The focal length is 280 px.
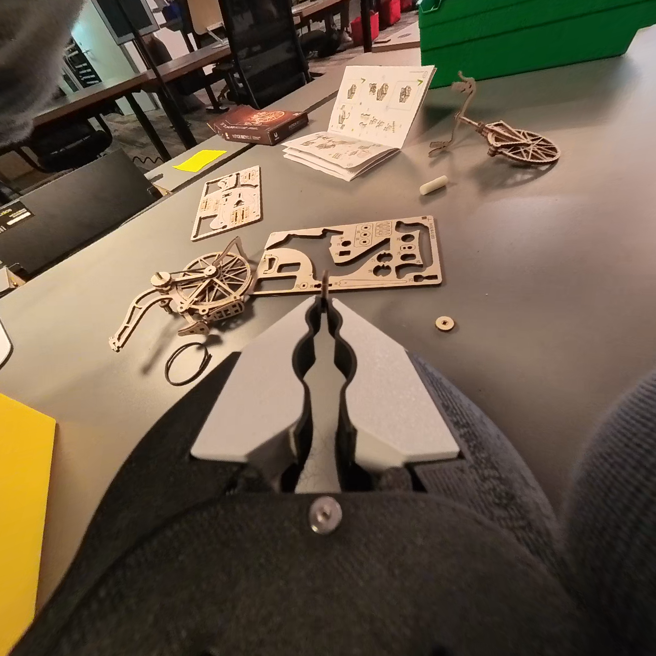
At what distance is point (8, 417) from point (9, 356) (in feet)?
0.51

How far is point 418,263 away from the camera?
0.733 ft

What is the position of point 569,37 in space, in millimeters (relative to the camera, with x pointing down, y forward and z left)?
(-395, 374, -328)

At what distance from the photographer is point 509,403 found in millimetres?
149

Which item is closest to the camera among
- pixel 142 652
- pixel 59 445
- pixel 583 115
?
pixel 142 652

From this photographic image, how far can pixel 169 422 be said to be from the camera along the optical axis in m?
0.07

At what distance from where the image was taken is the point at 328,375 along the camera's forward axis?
0.18 m

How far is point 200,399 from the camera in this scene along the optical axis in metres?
0.08

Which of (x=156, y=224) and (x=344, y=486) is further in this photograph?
(x=156, y=224)

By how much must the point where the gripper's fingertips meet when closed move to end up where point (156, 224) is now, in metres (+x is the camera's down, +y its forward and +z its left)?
(-0.131, 0.237, 0.243)

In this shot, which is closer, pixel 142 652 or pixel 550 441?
pixel 142 652

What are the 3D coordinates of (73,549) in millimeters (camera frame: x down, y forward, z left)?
(124, 154, 142)

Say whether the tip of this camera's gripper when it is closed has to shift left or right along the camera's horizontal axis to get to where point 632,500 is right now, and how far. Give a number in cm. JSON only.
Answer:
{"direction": "right", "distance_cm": 5.3}

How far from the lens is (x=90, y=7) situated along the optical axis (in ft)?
13.07

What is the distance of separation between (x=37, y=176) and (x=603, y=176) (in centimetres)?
548.3

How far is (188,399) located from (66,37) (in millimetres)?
123

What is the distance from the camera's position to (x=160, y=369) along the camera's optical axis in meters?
0.22

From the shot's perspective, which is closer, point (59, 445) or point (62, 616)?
point (62, 616)

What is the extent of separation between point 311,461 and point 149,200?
1.833ft

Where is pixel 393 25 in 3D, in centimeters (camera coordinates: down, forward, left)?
(-515.9, 469.8, -111.1)

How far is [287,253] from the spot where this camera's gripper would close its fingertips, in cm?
14.0

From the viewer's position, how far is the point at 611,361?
0.492ft

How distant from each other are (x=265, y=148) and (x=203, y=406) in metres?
0.52

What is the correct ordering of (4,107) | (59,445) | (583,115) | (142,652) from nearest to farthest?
(142,652) → (4,107) → (59,445) → (583,115)

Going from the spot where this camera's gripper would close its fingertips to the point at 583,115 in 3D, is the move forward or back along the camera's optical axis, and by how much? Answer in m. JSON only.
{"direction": "forward", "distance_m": 0.157}

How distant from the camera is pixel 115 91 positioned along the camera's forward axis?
5.301 feet

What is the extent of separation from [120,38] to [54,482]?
226.6cm
